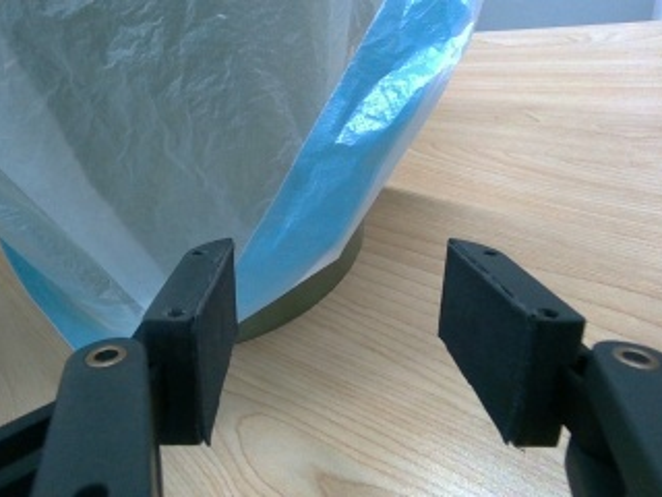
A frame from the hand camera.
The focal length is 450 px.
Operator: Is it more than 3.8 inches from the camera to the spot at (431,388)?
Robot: yep
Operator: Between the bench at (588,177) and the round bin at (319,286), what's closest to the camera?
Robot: I'd say the round bin.
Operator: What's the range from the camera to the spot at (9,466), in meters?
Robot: 0.059 meters from the camera.
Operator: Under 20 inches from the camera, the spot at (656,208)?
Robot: yep
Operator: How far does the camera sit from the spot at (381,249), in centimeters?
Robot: Somewhere near 25.1 centimeters.
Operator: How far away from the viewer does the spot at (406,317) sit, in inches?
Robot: Maybe 8.2 inches.
